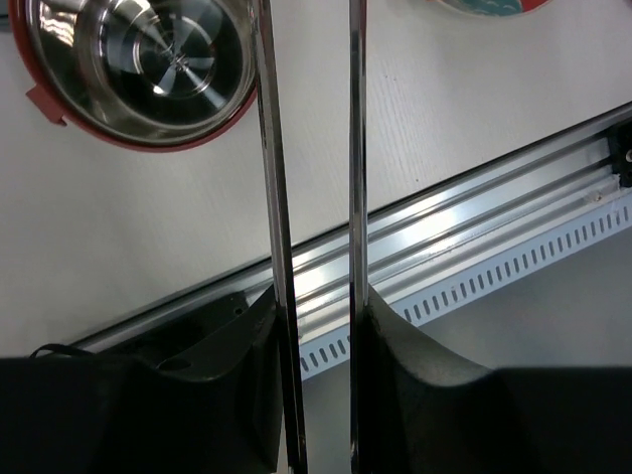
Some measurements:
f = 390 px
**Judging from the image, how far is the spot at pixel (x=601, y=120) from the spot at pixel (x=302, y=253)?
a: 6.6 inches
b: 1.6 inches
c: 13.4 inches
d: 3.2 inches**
c: 13.4 inches

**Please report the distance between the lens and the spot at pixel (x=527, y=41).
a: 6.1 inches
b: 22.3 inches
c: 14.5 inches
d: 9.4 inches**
c: 14.5 inches

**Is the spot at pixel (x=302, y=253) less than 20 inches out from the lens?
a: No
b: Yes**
b: Yes

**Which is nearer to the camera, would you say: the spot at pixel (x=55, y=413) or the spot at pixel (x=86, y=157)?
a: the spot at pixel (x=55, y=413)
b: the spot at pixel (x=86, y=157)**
a: the spot at pixel (x=55, y=413)

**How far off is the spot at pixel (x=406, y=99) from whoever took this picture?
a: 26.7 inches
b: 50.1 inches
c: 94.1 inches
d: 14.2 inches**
d: 14.2 inches

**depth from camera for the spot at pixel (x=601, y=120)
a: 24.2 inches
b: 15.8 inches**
b: 15.8 inches

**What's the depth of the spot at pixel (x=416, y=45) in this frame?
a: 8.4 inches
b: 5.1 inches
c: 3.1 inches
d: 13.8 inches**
d: 13.8 inches

